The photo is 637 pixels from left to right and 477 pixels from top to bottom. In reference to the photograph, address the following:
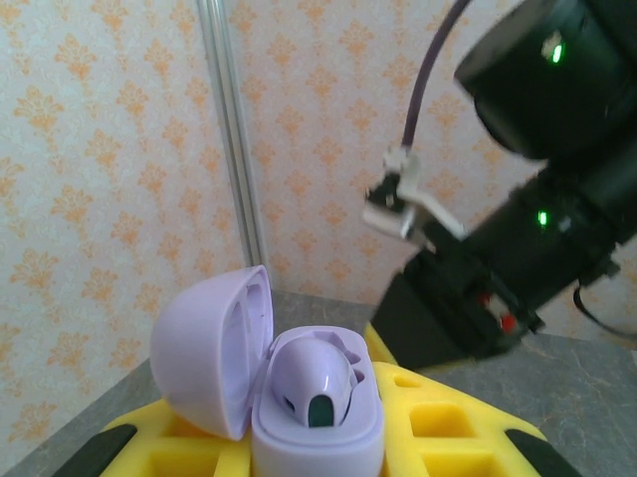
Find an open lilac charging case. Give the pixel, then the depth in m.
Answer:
[317, 437], 0.053 m

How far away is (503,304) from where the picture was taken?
180mm

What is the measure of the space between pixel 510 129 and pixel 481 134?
471 mm

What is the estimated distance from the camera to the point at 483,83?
172mm

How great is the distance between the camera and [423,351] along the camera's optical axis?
0.681 feet

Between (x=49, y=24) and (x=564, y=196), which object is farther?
(x=49, y=24)

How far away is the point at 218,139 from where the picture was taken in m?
0.777

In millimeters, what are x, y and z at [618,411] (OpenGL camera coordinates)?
(369, -209, -470)

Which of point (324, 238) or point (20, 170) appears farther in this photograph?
point (324, 238)

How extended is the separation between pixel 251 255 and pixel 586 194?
749 mm

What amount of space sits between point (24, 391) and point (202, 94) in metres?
0.543

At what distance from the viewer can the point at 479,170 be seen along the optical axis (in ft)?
2.066

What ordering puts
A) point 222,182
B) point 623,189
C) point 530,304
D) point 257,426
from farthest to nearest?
point 222,182
point 530,304
point 623,189
point 257,426

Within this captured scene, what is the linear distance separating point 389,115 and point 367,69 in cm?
8.4

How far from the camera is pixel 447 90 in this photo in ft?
1.985

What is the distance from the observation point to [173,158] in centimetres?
68.0

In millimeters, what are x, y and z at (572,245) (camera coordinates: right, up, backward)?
(124, -3, -186)

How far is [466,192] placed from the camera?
65.1cm
